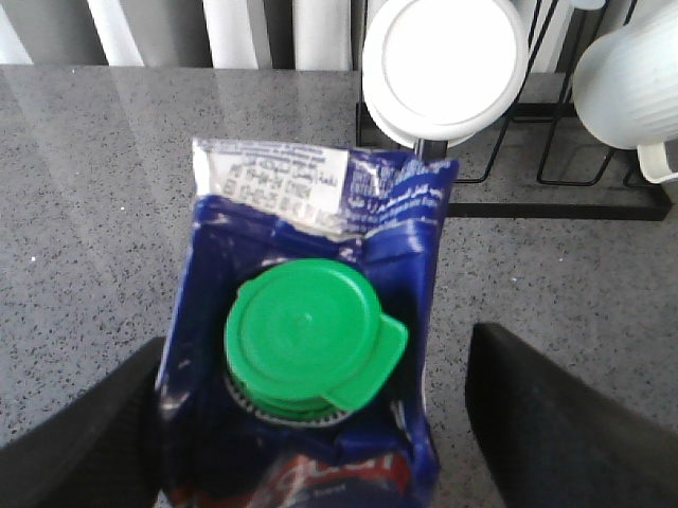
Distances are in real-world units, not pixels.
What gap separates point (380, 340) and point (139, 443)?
4.4 centimetres

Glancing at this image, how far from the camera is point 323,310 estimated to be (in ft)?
0.324

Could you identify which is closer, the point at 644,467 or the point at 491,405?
the point at 644,467

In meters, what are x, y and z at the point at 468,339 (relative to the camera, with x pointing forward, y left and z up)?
(0.314, -0.078, -0.065)

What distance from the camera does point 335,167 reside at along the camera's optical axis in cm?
12.5

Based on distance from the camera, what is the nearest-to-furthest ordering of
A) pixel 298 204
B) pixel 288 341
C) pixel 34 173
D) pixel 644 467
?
pixel 644 467
pixel 288 341
pixel 298 204
pixel 34 173

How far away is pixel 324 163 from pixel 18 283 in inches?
11.84

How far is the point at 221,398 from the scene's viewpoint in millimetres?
102

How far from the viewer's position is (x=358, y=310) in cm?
9.7

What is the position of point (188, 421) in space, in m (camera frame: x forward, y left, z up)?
(0.097, 0.028, -0.036)

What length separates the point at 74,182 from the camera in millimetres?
404

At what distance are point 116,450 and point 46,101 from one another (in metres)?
0.489

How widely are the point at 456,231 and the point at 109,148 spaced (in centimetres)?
28.8

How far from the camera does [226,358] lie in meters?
0.102

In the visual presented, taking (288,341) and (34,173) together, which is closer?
(288,341)

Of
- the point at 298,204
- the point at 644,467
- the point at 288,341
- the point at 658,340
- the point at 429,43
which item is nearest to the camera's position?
the point at 644,467

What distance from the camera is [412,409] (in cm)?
9.8

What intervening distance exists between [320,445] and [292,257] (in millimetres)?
38

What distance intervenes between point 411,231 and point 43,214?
0.355m

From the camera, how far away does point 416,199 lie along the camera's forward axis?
116 millimetres

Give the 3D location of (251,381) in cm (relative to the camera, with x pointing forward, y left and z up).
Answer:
(9.3, 1.6, -2.7)

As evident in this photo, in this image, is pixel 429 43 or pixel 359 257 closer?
pixel 359 257

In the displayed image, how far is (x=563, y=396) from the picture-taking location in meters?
0.080
